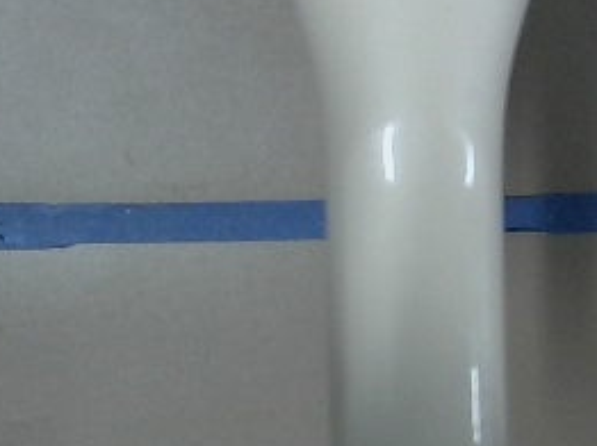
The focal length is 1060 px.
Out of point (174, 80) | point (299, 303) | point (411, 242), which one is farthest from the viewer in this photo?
point (299, 303)

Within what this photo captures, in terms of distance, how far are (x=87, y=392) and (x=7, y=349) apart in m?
0.021

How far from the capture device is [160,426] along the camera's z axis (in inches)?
10.31

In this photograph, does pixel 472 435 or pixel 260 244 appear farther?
pixel 260 244

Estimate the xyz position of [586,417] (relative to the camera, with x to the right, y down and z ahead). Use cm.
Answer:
(7.0, 4.7, 25.7)

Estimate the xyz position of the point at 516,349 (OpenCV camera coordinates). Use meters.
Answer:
(0.051, 0.030, 0.250)

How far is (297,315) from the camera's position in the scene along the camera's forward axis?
0.248m

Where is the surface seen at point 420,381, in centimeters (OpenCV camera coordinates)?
(1.6, 2.1, 13.9)

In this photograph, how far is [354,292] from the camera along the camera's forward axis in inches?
5.60

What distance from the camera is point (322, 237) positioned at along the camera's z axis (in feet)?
0.784

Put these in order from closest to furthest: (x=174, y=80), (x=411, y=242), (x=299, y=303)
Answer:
(x=411, y=242) < (x=174, y=80) < (x=299, y=303)

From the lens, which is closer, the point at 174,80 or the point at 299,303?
the point at 174,80

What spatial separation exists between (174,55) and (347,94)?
0.092 m

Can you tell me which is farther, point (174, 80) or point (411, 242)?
point (174, 80)

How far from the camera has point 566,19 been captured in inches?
8.50

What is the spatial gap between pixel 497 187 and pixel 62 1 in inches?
4.51

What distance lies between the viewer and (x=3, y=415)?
0.859 ft

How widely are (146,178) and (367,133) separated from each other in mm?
106

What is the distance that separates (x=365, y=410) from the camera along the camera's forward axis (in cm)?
14.2

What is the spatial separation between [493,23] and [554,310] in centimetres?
12.3

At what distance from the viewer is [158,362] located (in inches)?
10.00

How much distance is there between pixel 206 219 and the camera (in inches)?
9.36
